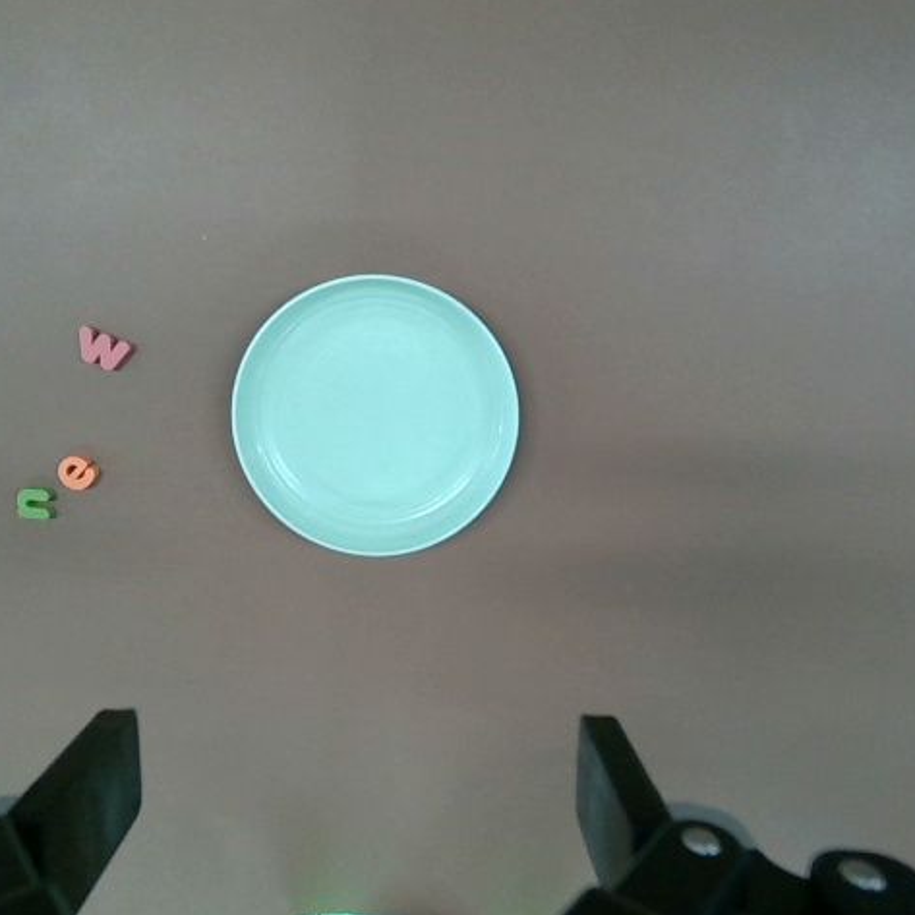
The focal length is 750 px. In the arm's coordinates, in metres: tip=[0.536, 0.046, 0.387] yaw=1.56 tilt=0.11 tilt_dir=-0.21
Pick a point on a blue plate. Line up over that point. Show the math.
Blue plate: at (374, 389)
Spot straight below the gripper: (405, 424)
Offset right in the image ≈ -0.021 m
Offset up in the image ≈ 0.025 m
Image right, in the arm's axes = (cos(yaw), sin(yaw)) = (cos(1.56), sin(1.56)) = (0.011, 1.000)
Image up, in the arm's axes = (-sin(yaw), cos(yaw)) = (-1.000, 0.011)
Move = offset right · image right + offset up · image up = -0.021 · (0.011, 1.000) + 0.025 · (-1.000, 0.011) = (-0.025, -0.021) m
New position = tip + move = (0.536, 0.046) + (-0.025, -0.021) = (0.511, 0.025) m
Distance to move = √((-0.025)² + (-0.021)²) = 0.033 m
Lined up already (within 0.02 m)? 0.033 ≥ 0.02, so no
